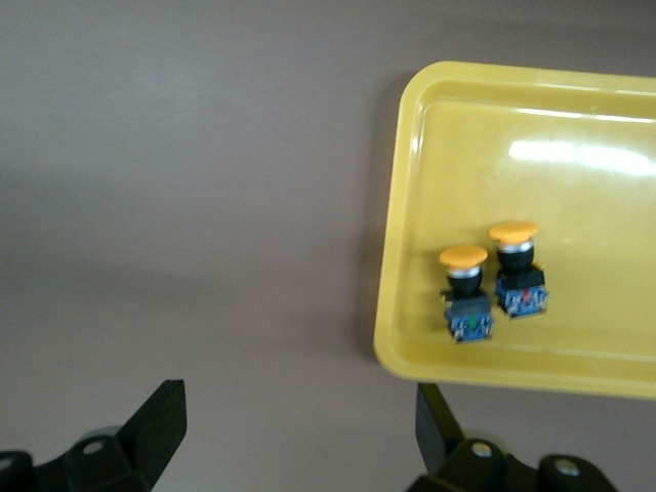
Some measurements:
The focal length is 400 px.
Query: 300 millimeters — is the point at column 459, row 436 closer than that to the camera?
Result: Yep.
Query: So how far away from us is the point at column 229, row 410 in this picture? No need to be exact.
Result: 398 millimeters.
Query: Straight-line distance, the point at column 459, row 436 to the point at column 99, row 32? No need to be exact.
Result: 395 millimeters.
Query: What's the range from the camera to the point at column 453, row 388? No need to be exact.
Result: 386 millimeters.
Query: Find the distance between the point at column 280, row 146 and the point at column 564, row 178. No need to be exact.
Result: 249 millimeters.
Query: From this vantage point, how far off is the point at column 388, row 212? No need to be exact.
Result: 330 millimeters.
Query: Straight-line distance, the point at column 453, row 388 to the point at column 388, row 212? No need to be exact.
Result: 190 millimeters.
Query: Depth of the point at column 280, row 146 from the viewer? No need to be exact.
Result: 345 millimeters.
